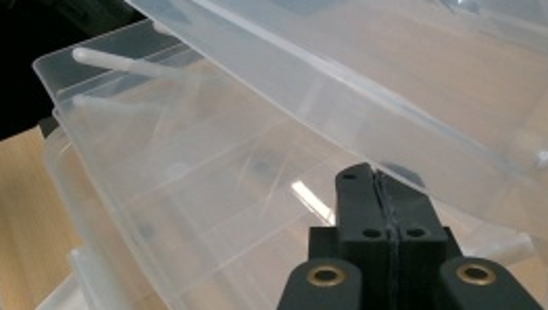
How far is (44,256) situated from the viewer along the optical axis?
0.409 metres

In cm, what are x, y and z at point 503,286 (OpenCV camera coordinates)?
(3.3, 1.9, 6.1)

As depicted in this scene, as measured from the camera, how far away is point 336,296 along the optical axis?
6.2 centimetres

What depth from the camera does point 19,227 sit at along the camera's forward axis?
443 millimetres

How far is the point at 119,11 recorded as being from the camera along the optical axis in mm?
381

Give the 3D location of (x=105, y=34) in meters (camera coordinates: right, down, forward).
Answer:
(-0.124, -0.090, 0.360)

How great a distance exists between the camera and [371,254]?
2.94 inches

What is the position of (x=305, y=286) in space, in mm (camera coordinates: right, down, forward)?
(5, 19, 65)

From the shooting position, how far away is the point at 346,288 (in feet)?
0.209

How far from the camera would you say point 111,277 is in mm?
256

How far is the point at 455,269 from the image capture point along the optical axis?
0.215 feet

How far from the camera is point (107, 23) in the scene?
371mm
